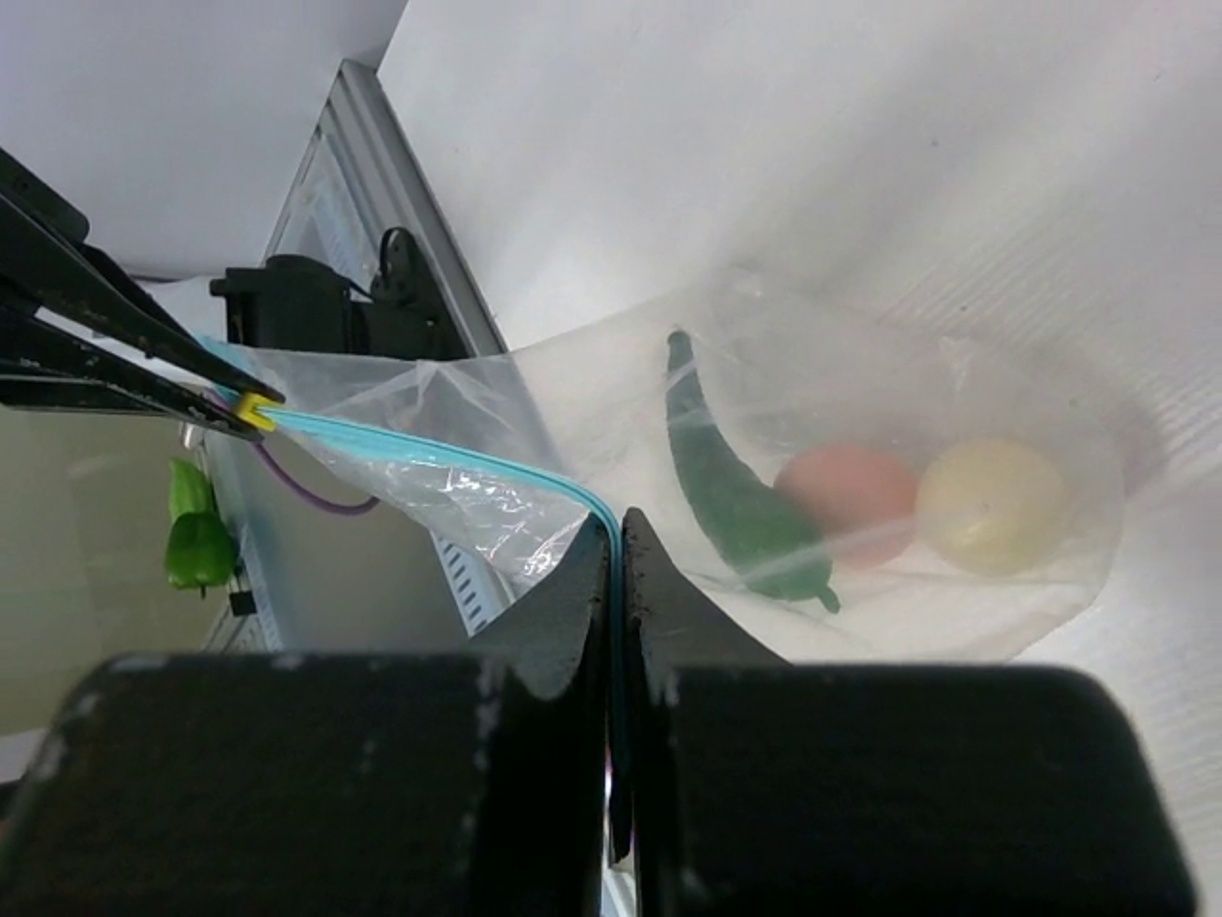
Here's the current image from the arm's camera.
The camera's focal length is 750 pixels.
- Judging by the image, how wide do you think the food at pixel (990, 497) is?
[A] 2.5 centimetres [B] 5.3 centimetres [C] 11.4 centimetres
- [B]
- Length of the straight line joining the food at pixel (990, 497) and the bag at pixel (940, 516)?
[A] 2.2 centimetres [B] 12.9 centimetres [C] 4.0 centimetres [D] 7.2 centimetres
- [A]
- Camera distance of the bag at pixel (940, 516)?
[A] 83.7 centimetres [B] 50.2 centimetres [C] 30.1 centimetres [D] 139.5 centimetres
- [C]
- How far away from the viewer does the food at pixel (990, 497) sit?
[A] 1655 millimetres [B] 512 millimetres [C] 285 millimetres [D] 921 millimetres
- [C]
